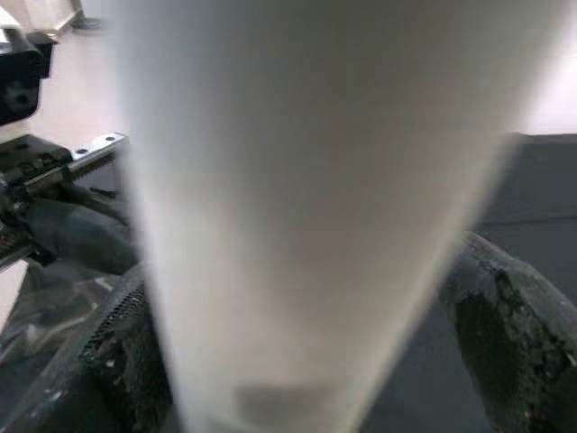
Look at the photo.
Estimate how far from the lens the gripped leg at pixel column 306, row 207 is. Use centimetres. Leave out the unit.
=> 4.8
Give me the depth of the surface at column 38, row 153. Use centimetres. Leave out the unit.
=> 17.5
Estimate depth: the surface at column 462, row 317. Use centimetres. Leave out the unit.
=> 7.7
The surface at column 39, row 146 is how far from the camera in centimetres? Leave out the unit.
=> 18.1
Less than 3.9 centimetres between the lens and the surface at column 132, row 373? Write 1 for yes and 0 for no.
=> 0
